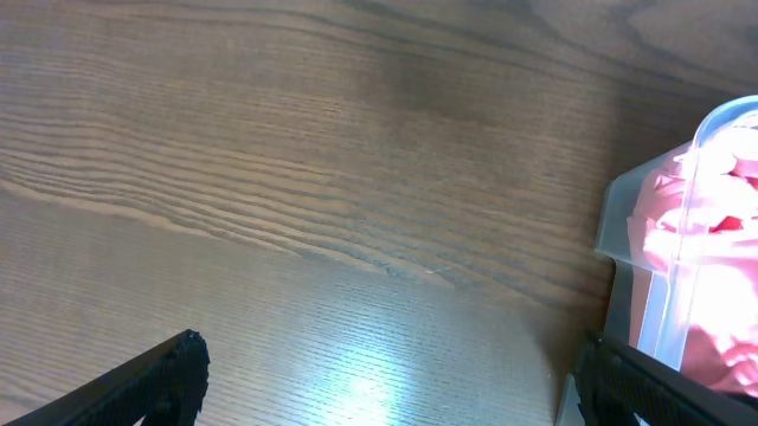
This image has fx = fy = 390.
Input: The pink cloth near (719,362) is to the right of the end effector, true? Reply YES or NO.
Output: YES
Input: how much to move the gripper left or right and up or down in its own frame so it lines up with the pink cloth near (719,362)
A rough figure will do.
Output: 19 centimetres to the right, 10 centimetres down
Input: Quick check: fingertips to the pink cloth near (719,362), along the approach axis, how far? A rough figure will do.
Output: 9 centimetres
